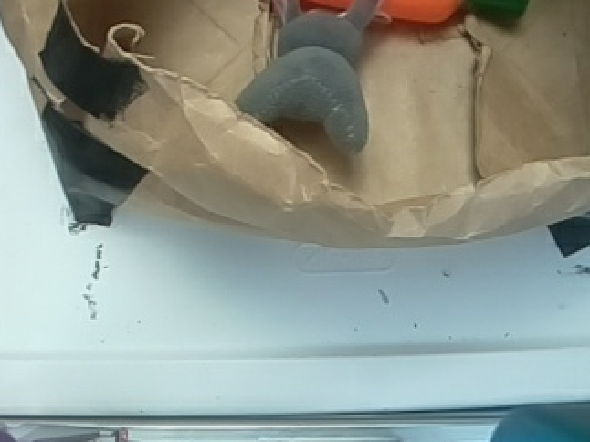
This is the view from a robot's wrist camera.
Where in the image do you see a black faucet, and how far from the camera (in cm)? not found
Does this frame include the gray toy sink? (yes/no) no
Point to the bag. [234, 179]
